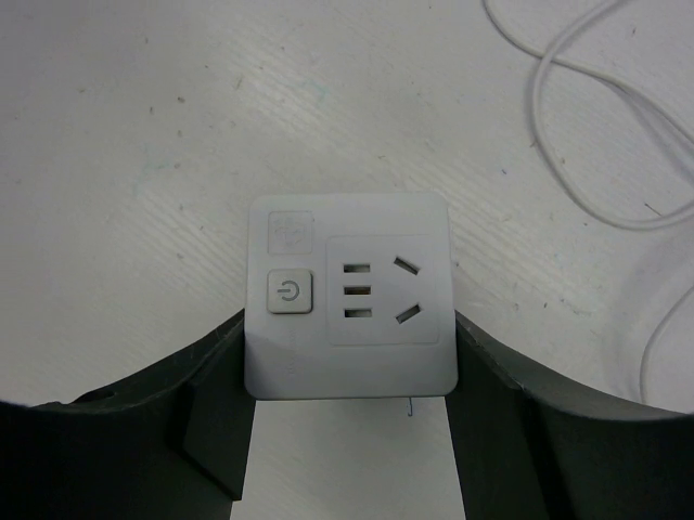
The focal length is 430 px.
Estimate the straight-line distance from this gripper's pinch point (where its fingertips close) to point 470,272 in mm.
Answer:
78

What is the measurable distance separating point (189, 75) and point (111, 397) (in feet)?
0.585

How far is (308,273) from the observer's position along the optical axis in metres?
0.116

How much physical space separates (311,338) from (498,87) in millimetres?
153

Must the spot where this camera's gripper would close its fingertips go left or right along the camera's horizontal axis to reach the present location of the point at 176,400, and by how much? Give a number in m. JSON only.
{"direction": "left", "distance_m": 0.031}

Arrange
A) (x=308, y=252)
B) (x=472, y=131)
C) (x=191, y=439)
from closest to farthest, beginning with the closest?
(x=191, y=439)
(x=308, y=252)
(x=472, y=131)

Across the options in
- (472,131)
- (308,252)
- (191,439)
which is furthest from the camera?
(472,131)

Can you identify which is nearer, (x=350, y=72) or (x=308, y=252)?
(x=308, y=252)

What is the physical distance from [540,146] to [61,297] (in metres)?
0.245

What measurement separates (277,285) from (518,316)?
0.437 feet

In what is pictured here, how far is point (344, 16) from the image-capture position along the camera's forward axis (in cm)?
19.9

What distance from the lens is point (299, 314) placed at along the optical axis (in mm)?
116

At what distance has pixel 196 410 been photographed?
0.084m

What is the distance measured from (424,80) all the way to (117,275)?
0.177 meters

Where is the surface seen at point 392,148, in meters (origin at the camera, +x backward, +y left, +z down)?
(-0.201, -0.017, -0.056)

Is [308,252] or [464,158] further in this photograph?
[464,158]

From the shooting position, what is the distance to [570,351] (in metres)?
0.202

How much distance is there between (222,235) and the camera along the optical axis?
0.207 meters

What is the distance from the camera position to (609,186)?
7.76 inches

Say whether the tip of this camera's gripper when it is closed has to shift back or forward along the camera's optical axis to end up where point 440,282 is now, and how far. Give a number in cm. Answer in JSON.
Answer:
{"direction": "back", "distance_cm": 3.3}

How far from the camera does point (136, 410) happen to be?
0.062 meters

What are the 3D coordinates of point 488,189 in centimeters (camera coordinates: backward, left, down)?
(-20.0, -6.2, -3.7)

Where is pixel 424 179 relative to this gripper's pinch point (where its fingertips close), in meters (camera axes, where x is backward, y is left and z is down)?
(-0.052, -0.034, -0.059)

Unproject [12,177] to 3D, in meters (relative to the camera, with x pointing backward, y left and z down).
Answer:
(-0.211, 0.172, -0.045)

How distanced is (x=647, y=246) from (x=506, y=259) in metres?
0.066

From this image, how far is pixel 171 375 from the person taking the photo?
8.6cm

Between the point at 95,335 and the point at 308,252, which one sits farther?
the point at 95,335
